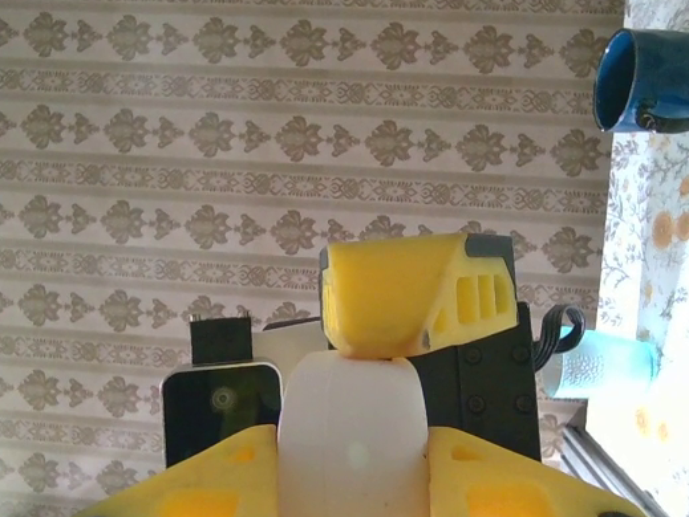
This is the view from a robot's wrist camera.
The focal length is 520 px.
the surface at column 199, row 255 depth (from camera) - 0.81 m
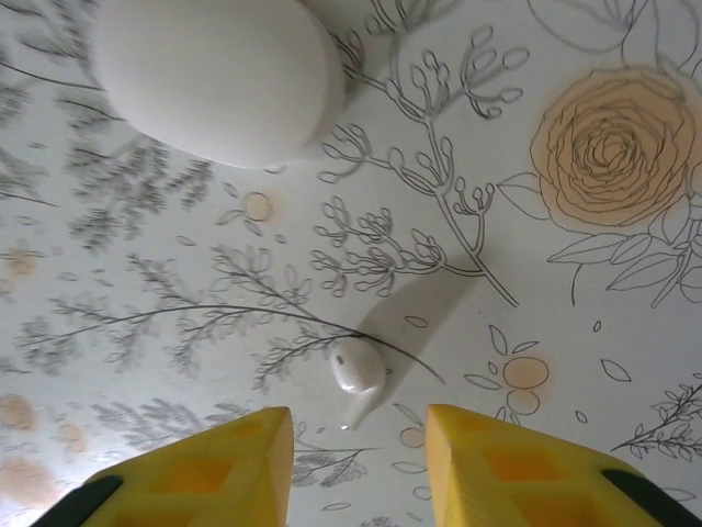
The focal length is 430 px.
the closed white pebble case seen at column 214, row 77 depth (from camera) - 0.09 m
